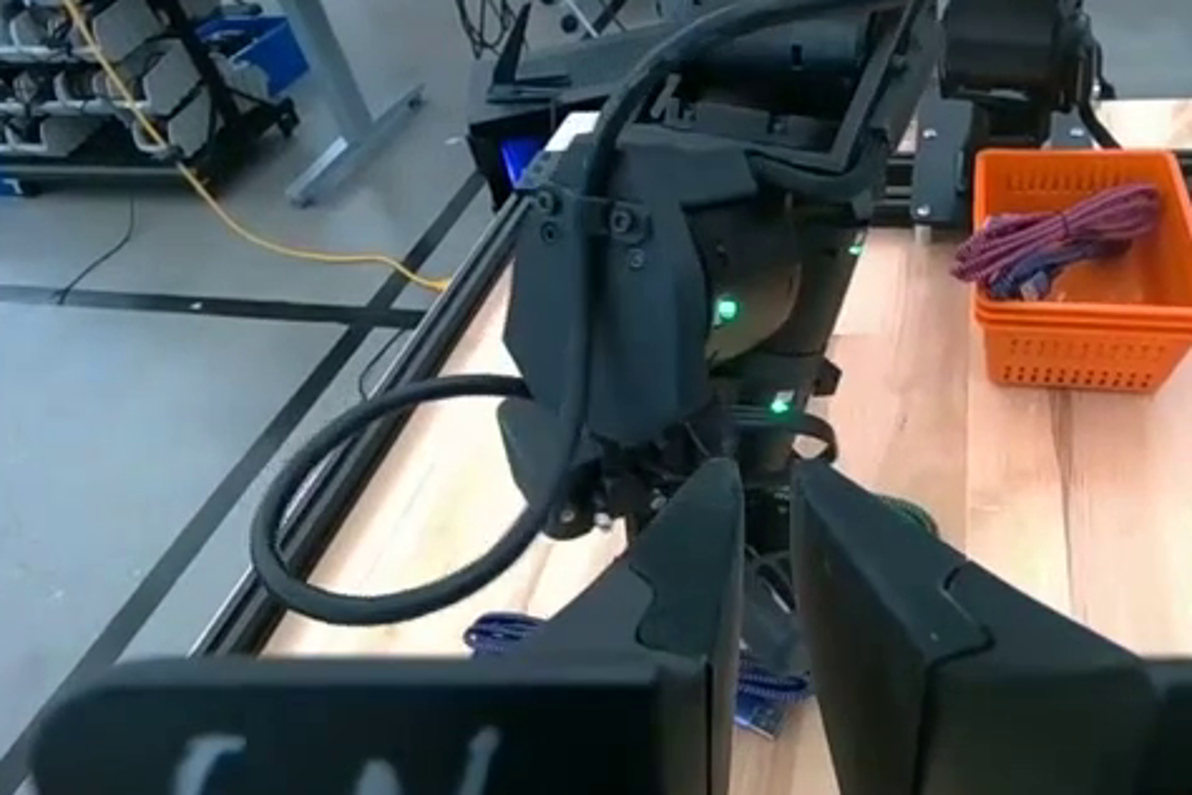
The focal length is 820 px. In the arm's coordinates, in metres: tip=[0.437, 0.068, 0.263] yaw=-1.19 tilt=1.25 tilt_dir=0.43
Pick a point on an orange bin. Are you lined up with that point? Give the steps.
Orange bin: at (1100, 338)
Spot straight below the gripper: below the picture
Gap right in the picture ≈ 0.169 m
Gap up in the picture ≈ 0.259 m
Picture right, in the arm's axes = (cos(yaw), sin(yaw)) = (cos(-1.19), sin(-1.19)) = (0.372, -0.928)
Picture up, in the arm's axes = (-sin(yaw), cos(yaw)) = (0.928, 0.372)
Move = gap right * picture right + gap up * picture up = 0.169 * (0.372, -0.928) + 0.259 * (0.928, 0.372) = (0.303, -0.060) m
New position = tip + move = (0.437, 0.068) + (0.303, -0.060) = (0.740, 0.008) m
Length of the move = sqrt(0.303^2 + (-0.060)^2) = 0.309 m
Lined up (within 0.02 m)? 0.309 >= 0.02, so no
